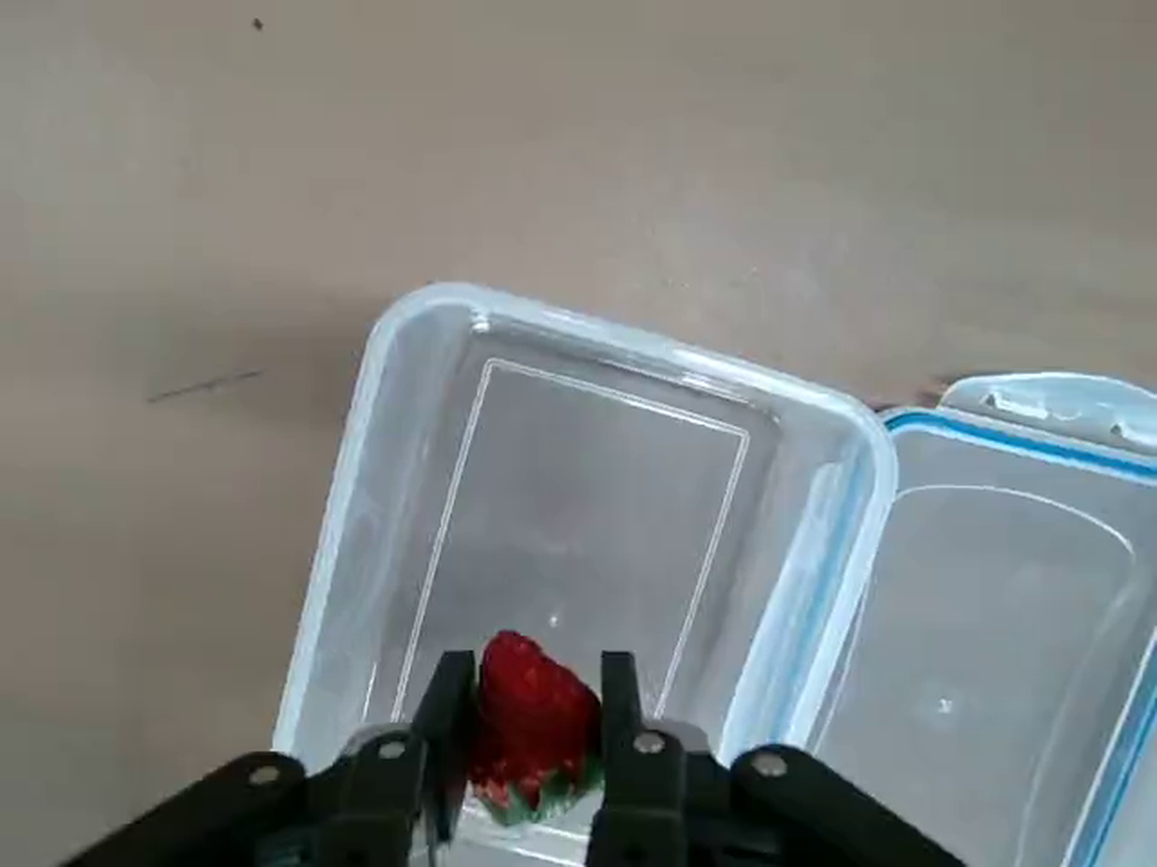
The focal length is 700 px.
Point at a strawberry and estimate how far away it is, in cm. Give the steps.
Location: (530, 719)
Opposite edges: (530, 637), (536, 821)
Size in the image = sqrt((536 - 530)**2 + (821 - 637)**2) = 184 px
Physical size ~ 3.6 cm
Depth = focal length * physical size / size in the image = 700 * 3.6 / 184 = 13.7 cm
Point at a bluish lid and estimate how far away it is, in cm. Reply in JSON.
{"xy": [1013, 596], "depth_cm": 23.5}
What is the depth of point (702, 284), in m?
0.22
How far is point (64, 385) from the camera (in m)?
0.23
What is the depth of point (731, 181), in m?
0.22
